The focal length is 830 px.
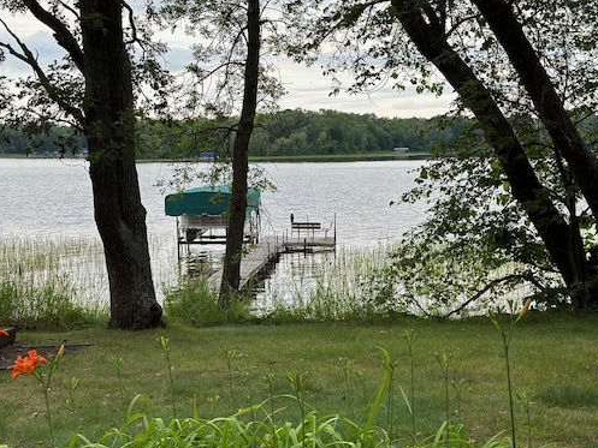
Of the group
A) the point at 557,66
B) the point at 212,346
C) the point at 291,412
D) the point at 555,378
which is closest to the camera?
the point at 291,412

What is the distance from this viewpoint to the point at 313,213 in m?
44.1

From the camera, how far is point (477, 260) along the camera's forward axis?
12.0m

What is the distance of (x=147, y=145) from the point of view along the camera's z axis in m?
10.6

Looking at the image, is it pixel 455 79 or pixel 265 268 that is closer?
pixel 455 79

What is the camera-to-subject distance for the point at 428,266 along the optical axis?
1214 centimetres

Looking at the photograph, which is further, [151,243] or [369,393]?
[151,243]

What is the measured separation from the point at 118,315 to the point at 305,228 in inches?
849

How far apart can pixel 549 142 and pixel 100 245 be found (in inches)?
633

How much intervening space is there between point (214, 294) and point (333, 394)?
713cm

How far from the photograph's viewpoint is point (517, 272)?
1267 cm

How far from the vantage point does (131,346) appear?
9151mm

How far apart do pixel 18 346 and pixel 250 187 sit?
857cm

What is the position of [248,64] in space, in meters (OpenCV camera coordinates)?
(-0.92, -2.91, 15.20)

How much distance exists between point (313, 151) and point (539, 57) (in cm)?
1625

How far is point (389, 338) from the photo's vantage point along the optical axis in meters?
9.48

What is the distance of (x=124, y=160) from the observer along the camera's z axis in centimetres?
1040

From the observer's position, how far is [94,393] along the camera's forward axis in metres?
6.63

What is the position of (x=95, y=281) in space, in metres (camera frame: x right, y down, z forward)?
(-4.36, 1.24, 17.82)

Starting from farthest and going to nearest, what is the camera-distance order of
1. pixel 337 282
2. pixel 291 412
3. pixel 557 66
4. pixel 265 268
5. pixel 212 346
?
1. pixel 265 268
2. pixel 337 282
3. pixel 557 66
4. pixel 212 346
5. pixel 291 412

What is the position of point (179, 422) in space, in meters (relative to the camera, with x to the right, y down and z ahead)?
(-0.44, 0.74, 3.07)

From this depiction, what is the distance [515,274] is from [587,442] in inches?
302

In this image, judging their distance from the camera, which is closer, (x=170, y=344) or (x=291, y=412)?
(x=291, y=412)
